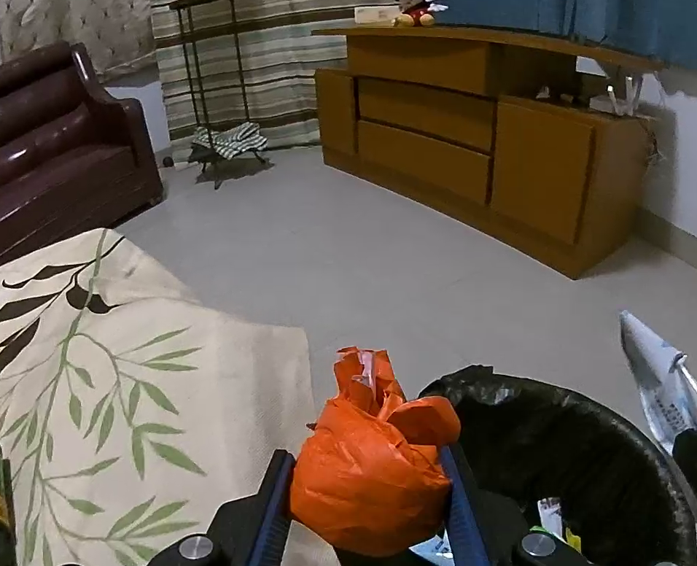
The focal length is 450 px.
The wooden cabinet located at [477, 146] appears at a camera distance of 133 cm.
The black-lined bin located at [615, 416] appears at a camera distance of 27 cm.
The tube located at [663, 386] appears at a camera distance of 14 cm.
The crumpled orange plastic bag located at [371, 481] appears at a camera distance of 9 cm.
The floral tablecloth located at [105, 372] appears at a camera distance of 20 cm.
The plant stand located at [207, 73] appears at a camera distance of 203 cm.
